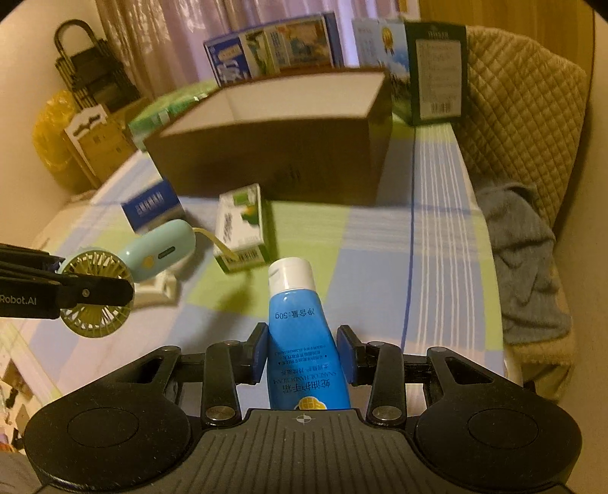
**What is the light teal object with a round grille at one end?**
It is a small handheld fan.

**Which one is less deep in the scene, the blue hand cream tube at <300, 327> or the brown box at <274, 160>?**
The blue hand cream tube.

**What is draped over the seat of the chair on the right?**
A grey cloth is draped over the chair's seat.

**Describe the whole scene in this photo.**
A black gripper holds a blue tube with a white cap in front of a table with a checked cloth, while another robotic arm reaches in from the left beside a small fan. A large open brown box and several smaller packages sit on the table. A quilted chair stands on the right, and a curtain hangs in the background.

